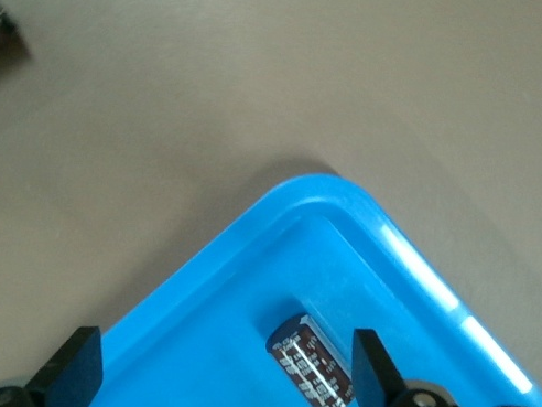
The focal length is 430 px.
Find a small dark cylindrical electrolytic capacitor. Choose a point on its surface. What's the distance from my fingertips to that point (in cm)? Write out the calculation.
Where the fingertips would meet: at (226, 351), depth ≈ 16.4 cm
Small dark cylindrical electrolytic capacitor: at (310, 365), depth ≈ 22.3 cm
Ahead = object depth - fingertip depth = 22.3 - 16.4 = 5.9 cm
Right of the fingertips ≈ 4.0 cm
Down from the fingertips ≈ 3.0 cm
Distance = √(ahead² + right² + down²) = √(5.9² + 4.0² + 3.0²) = 7.7 cm
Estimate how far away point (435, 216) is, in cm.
23.6
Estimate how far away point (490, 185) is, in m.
0.23
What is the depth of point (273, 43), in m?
0.23
